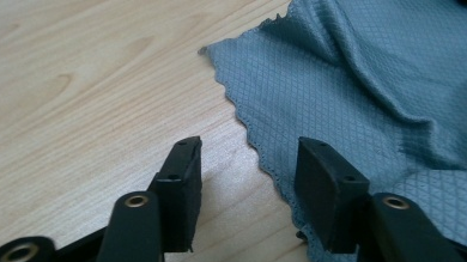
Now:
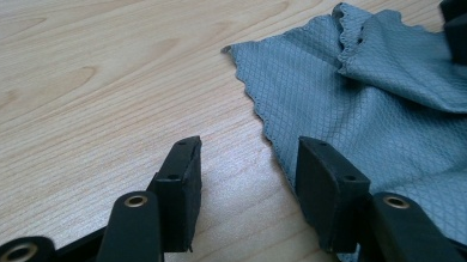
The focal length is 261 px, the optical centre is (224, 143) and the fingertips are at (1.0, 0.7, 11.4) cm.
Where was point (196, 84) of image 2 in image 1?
[171, 85]
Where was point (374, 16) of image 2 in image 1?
out of view
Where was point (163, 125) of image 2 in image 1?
[138, 131]
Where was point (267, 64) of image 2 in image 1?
[247, 62]
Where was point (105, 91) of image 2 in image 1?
[81, 99]
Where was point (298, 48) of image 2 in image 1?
[278, 40]
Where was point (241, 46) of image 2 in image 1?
[218, 45]
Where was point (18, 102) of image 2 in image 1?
out of view
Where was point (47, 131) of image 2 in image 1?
[26, 145]
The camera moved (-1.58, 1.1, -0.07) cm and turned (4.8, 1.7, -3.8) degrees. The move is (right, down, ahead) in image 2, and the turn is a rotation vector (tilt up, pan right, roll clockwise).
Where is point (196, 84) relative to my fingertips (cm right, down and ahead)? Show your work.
Match in image 1: (171, 85)
Lens distortion: small
Without the rotation = (171, 85) rotated by (-4.8, -1.7, 3.8) degrees = (167, 104)
Disparity in x = 167 - 196 = -29 px
Pixels from centre = 167 - 224 = -57 px
Depth = (focal length * move right - pixels from centre * move ahead) / disparity = (261 * (-1.58) - (-57) * (-0.07)) / (-29) = (-412.38 - 3.99) / (-29) = -416.37 / (-29) = 14.4 cm
Right of the camera = (x - centre x) * depth / focal length = (196 - 224) * 14.4 / 261 = -1.5 cm
Down from the camera = (y - centre y) * depth / focal length = (84 - 143) * 14.4 / 261 = -3.3 cm
Offset = (right, down, depth) - fingertips = (-1.5, -3.3, 14.4) - (1.0, 0.7, 11.4) = (-2.5, -4.0, 3.0) cm
If I closed now, would that point be between the fingertips? no
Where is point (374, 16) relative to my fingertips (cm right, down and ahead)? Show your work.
Match in image 1: out of view, so can't triangulate
Depth ≈ 14.4 cm
Right of the camera ≈ 8.4 cm
Down from the camera ≈ -7.1 cm
Offset = (right, down, depth) - fingertips = (8.4, -7.1, 14.4) - (1.0, 0.7, 11.4) = (7.4, -7.8, 3.0) cm
If I closed now, would that point be between the fingertips? no
